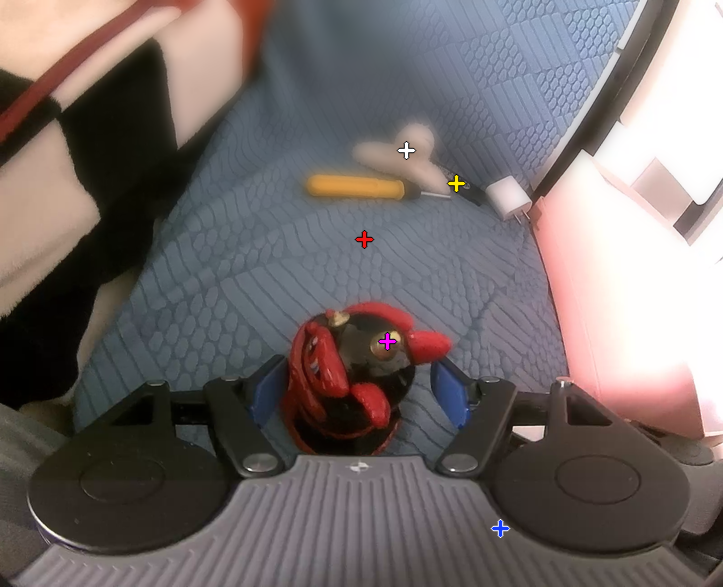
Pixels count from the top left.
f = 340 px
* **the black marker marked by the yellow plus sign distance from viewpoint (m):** 0.37
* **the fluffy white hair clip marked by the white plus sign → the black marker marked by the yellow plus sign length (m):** 0.08
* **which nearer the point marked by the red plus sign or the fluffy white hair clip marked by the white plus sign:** point marked by the red plus sign
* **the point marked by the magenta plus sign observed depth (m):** 0.13
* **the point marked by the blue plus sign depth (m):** 0.04
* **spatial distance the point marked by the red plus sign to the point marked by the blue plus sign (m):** 0.25
